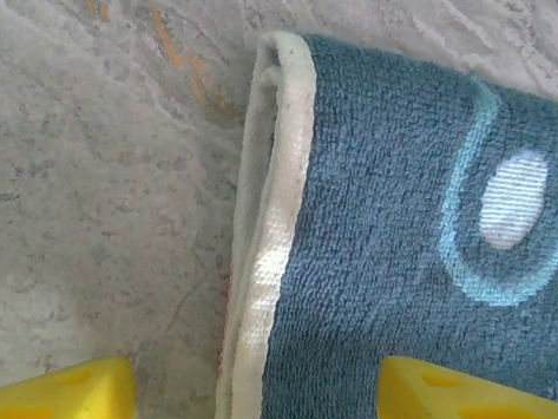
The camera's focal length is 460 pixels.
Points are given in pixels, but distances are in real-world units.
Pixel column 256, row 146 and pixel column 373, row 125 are 1.0 inches apart.
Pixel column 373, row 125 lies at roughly 4.0 inches from the camera.
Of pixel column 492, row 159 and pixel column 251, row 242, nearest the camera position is pixel column 251, row 242.
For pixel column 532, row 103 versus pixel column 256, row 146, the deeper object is pixel column 532, row 103.
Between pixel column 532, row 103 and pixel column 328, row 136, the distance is 2.6 inches.
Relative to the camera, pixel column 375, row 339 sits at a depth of 4.4 inches.
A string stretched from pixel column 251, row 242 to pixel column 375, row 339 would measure 1.6 inches.
